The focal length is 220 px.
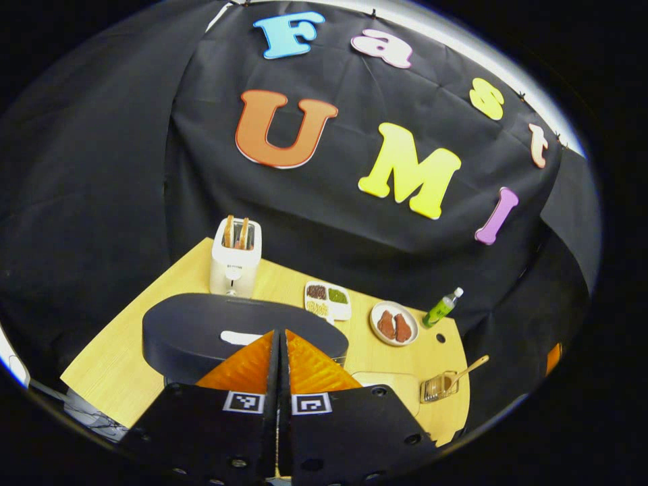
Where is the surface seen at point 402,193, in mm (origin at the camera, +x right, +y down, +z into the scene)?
(280, -193, 703)

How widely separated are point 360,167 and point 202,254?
60.6 cm

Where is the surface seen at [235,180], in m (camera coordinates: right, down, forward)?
(-0.295, -0.244, 0.658)

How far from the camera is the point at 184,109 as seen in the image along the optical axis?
19.05 inches

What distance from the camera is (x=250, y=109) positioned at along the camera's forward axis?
0.55 m

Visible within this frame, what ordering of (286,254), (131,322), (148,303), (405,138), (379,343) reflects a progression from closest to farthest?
(131,322)
(148,303)
(379,343)
(405,138)
(286,254)

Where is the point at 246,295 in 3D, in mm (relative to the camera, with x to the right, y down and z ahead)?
(-190, 152, 498)

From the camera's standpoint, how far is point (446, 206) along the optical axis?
2.324ft

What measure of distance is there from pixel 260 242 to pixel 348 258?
383 millimetres

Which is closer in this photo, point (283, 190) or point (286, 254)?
point (283, 190)

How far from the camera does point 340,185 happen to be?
2.275 ft

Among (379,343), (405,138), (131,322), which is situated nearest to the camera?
(131,322)

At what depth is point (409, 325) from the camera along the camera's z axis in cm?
63.1

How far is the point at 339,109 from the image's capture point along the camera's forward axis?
0.57 metres

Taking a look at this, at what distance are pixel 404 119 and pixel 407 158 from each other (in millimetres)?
158

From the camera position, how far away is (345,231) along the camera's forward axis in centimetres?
75.2

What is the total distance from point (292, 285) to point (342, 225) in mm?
290

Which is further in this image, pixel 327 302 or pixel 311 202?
pixel 311 202

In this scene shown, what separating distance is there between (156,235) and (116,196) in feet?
0.91

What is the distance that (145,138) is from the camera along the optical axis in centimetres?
43.5

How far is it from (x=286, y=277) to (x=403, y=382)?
0.50 meters

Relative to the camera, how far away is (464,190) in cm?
66.4

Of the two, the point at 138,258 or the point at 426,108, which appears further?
the point at 138,258
